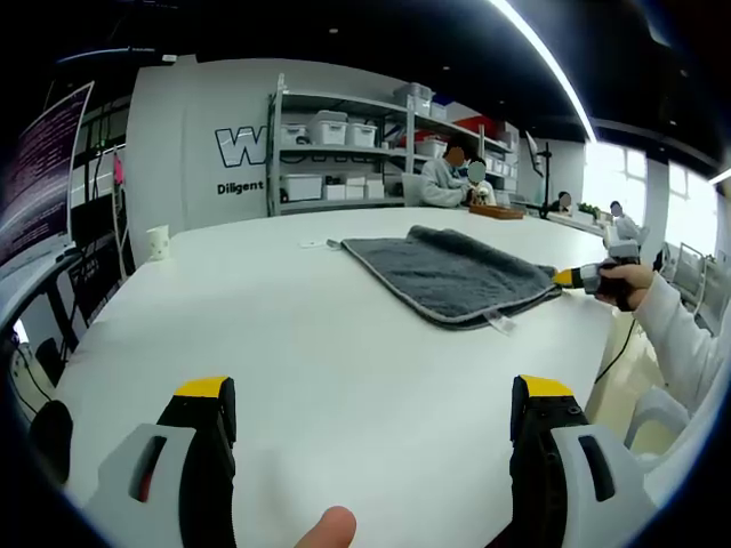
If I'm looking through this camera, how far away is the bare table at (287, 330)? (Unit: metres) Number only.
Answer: 0.250
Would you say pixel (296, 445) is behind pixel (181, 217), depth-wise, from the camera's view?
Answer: No.
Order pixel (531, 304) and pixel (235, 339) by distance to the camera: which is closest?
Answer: pixel (235, 339)
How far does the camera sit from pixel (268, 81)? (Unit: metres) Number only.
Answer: 1.936
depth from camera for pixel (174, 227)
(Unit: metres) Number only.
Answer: 1.899
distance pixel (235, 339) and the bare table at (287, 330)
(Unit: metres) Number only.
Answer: 0.060
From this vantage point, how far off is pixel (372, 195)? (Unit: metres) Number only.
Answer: 2.800
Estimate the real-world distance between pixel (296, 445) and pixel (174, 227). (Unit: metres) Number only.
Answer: 2.748
